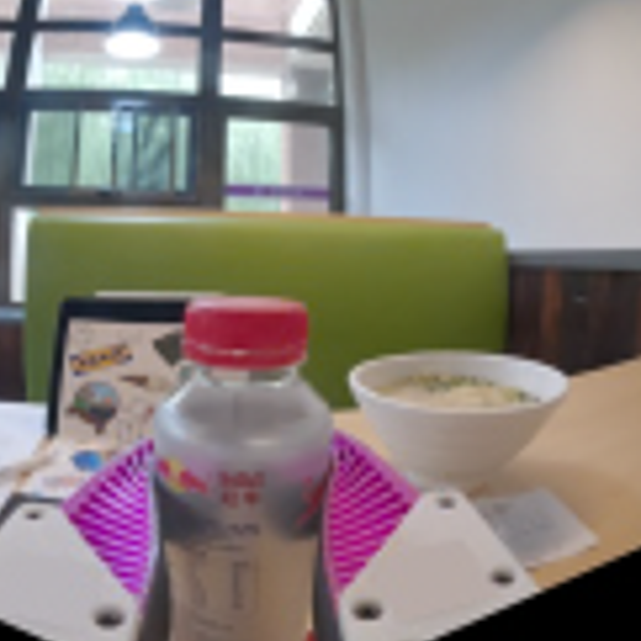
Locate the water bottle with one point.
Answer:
(235, 505)

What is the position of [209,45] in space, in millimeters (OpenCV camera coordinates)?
(-656, -1731, 2489)

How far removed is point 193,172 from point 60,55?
114.0 cm

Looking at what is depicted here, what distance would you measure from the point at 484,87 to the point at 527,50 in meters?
0.27

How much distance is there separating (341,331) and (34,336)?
0.76 m

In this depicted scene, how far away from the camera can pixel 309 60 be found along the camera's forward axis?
2.78 m

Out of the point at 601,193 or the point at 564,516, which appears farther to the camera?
the point at 601,193

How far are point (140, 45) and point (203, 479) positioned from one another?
7.442ft

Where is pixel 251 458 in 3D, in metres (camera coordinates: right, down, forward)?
(-0.017, 0.038, 0.121)

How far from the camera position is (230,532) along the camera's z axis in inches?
4.95

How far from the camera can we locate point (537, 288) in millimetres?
1201

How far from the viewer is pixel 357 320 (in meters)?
1.18

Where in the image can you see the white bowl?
(458, 405)

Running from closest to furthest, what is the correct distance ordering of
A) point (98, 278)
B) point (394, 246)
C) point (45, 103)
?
point (98, 278), point (394, 246), point (45, 103)

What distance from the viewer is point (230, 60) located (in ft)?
8.43

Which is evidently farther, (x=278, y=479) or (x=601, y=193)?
(x=601, y=193)

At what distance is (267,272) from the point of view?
43.38 inches

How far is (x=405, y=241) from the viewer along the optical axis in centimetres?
120.6

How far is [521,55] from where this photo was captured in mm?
1215
